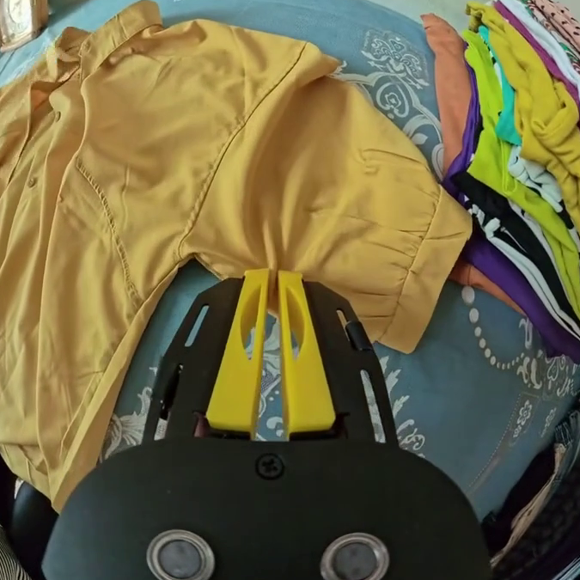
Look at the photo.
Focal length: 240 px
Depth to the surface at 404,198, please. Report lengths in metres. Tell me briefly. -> Relative to the camera, the surface at 404,198 sits at a depth of 0.174 metres.
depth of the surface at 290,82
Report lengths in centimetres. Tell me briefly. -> The surface at 290,82 sits 17.8 centimetres from the camera.
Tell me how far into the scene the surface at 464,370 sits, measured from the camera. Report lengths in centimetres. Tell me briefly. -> The range from the camera to the surface at 464,370 is 21.7 centimetres.
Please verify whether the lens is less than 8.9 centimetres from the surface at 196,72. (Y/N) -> N.
